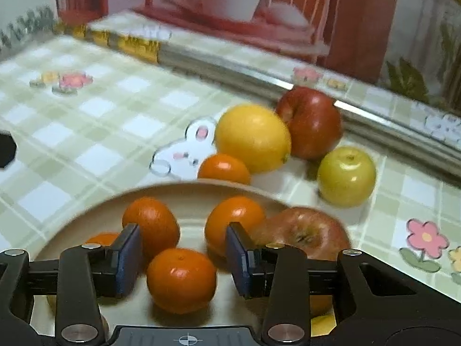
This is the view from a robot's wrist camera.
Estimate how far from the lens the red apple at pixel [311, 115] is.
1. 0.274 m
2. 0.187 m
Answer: 1
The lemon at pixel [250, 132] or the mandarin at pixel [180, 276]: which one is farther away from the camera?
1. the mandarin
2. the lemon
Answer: 2
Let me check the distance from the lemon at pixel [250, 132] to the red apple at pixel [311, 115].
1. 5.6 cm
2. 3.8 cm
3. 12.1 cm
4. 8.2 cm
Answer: 1
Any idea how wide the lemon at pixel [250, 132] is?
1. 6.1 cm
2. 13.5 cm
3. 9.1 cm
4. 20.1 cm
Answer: 1
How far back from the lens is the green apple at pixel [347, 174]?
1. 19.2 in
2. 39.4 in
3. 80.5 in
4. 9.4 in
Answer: 4
